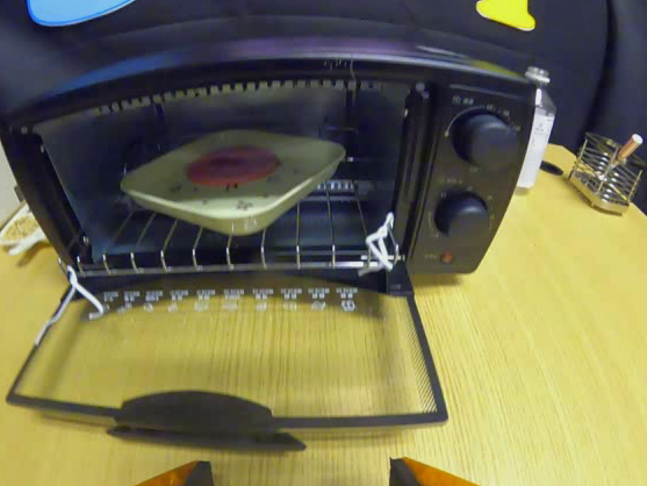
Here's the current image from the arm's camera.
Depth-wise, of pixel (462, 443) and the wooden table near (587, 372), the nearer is pixel (462, 443).
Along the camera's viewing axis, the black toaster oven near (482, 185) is 23.0 cm out.
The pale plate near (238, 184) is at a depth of 26.9 cm.
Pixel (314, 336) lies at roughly 26.2 cm from the camera.
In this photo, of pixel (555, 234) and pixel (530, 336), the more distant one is pixel (555, 234).
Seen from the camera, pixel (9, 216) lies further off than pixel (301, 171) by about 10.7 cm.
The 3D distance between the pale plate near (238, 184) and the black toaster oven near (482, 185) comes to 16.6 cm.
